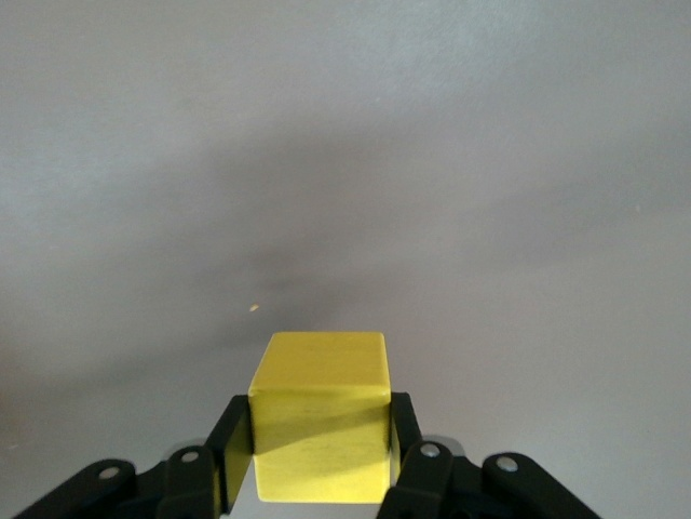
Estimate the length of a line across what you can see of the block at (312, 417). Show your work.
Physical size ≈ 4.9 cm
Edges: (251, 417), (391, 417)
Size in the image = 391 - 251 = 140 px
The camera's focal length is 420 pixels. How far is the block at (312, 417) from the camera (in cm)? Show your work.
Distance from the camera = focal length * physical size / size in the image = 420 * 4.9 / 140 = 14.7 cm
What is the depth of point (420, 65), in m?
0.284
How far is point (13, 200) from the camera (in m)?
0.333
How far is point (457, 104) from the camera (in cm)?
29.2
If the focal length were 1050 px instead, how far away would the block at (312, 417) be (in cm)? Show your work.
Distance from the camera = focal length * physical size / size in the image = 1050 * 4.9 / 140 = 36.8 cm
